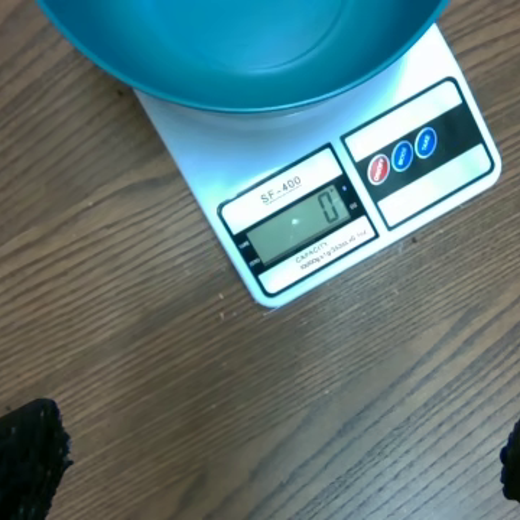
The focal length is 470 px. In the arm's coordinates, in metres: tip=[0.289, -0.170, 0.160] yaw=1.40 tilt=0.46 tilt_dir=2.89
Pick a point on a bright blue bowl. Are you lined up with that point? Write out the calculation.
Bright blue bowl: at (218, 55)
Going straight down, the gripper lands at: (281, 323)
Offset right in the picture ≈ -0.032 m
Offset up in the picture ≈ 0.132 m
Picture right, in the arm's axes = (cos(yaw), sin(yaw)) = (cos(1.40), sin(1.40)) = (0.170, 0.985)
Picture up, in the arm's axes = (-sin(yaw), cos(yaw)) = (-0.985, 0.170)
Move = offset right × picture right + offset up × picture up = -0.032 × (0.170, 0.985) + 0.132 × (-0.985, 0.170) = (-0.135, -0.009) m
New position = tip + move = (0.289, -0.170) + (-0.135, -0.009) = (0.154, -0.179) m
Length of the move = √((-0.135)² + (-0.009)²) = 0.135 m
Lined up (within 0.02 m)? 0.135 ≥ 0.02, so no
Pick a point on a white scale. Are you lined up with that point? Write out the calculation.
White scale: at (318, 179)
Going straight down, the gripper lands at: (281, 323)
Offset right in the picture ≈ 0.018 m
Offset up in the picture ≈ 0.076 m
Picture right, in the arm's axes = (cos(yaw), sin(yaw)) = (cos(1.40), sin(1.40)) = (0.170, 0.985)
Picture up, in the arm's axes = (-sin(yaw), cos(yaw)) = (-0.985, 0.170)
Move = offset right × picture right + offset up × picture up = 0.018 × (0.170, 0.985) + 0.076 × (-0.985, 0.170) = (-0.072, 0.031) m
New position = tip + move = (0.289, -0.170) + (-0.072, 0.031) = (0.217, -0.139) m
Length of the move = √((-0.072)² + 0.031²) = 0.078 m
Lined up (within 0.02 m)? 0.078 ≥ 0.02, so no
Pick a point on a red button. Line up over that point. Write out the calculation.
Red button: at (379, 166)
Going straight down, the gripper lands at: (281, 323)
Offset right in the picture ≈ 0.049 m
Offset up in the picture ≈ 0.085 m
Picture right, in the arm's axes = (cos(yaw), sin(yaw)) = (cos(1.40), sin(1.40)) = (0.170, 0.985)
Picture up, in the arm's axes = (-sin(yaw), cos(yaw)) = (-0.985, 0.170)
Move = offset right × picture right + offset up × picture up = 0.049 × (0.170, 0.985) + 0.085 × (-0.985, 0.170) = (-0.075, 0.063) m
New position = tip + move = (0.289, -0.170) + (-0.075, 0.063) = (0.214, -0.107) m
Length of the move = √((-0.075)² + 0.063²) = 0.098 m
Already lined up (within 0.02 m)? 0.098 ≥ 0.02, so no
